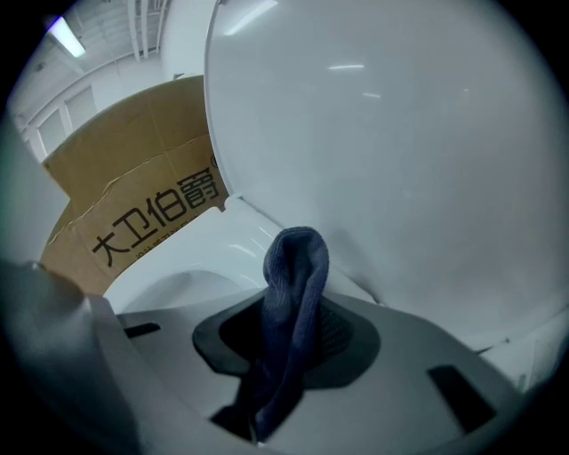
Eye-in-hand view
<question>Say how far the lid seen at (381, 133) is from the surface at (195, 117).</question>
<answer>Approx. 0.305 metres.</answer>
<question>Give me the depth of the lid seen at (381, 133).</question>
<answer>Approx. 0.052 metres.</answer>
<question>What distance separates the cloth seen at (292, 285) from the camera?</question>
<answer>Approx. 0.088 metres.</answer>
